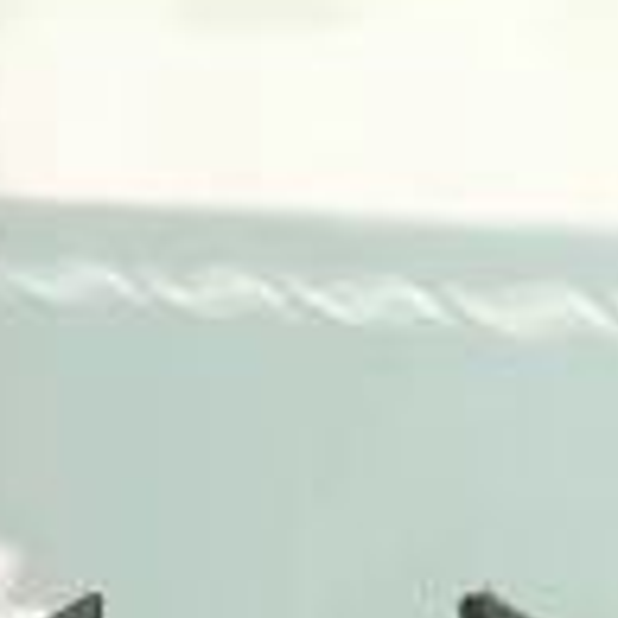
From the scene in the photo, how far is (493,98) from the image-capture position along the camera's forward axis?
0.32 meters

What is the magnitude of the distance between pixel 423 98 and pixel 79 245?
0.09 meters

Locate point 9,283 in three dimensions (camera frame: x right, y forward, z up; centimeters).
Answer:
(-7.5, 36.4, 0.6)

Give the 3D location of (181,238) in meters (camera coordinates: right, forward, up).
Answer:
(-0.030, 0.348, 0.017)

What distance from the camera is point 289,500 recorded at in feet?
1.16

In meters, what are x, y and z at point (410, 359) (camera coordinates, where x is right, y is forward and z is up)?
(0.023, 0.337, -0.012)

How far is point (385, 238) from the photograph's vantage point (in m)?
0.33

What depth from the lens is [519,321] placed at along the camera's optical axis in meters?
0.33

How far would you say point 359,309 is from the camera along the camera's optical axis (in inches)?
13.31

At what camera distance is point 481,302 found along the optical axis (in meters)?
0.33

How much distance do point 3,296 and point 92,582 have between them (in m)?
0.08

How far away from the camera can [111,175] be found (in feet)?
1.15

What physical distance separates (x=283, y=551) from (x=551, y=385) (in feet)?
0.26

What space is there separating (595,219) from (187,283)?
0.319 ft

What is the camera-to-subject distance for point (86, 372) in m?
0.36

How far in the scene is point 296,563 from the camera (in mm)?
355

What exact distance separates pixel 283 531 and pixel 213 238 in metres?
0.07

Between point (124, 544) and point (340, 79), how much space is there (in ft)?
0.42
